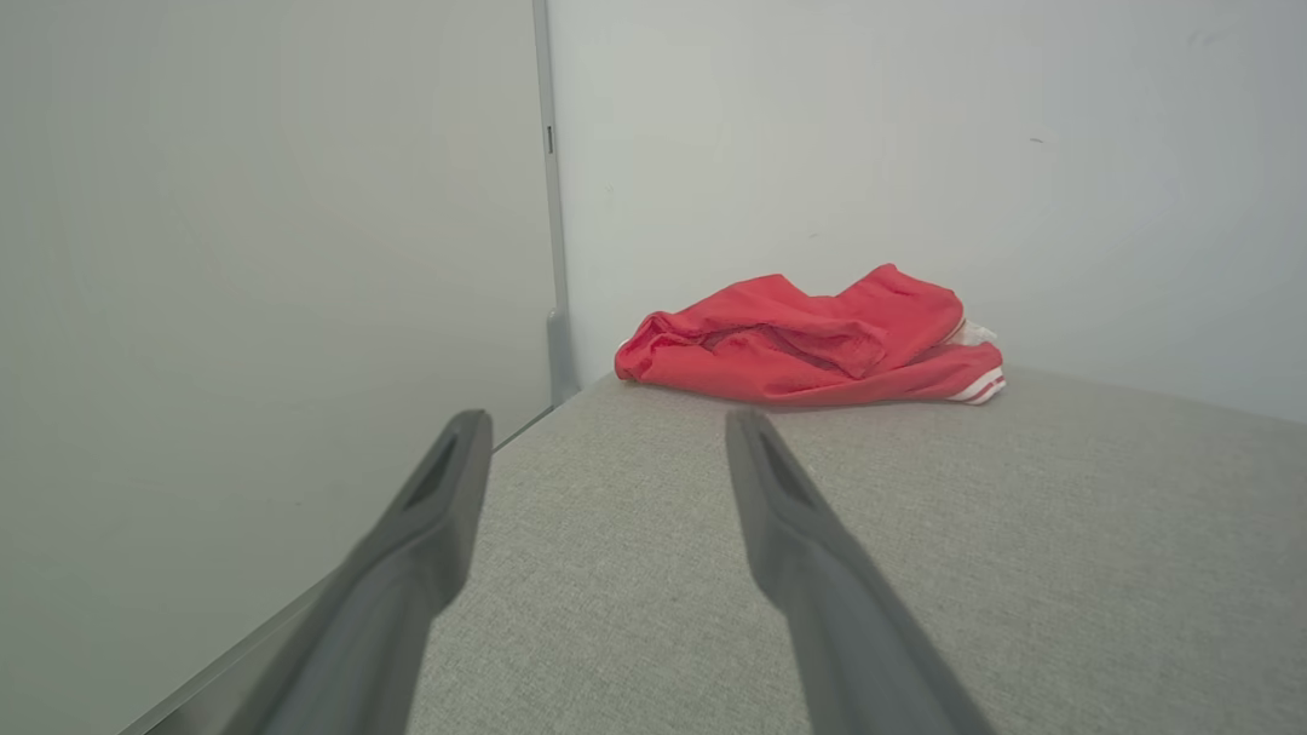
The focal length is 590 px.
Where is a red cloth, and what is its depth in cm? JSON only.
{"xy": [770, 345], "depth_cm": 43.7}
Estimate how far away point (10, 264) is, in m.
0.409
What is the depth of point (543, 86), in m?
0.830
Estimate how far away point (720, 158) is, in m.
0.760
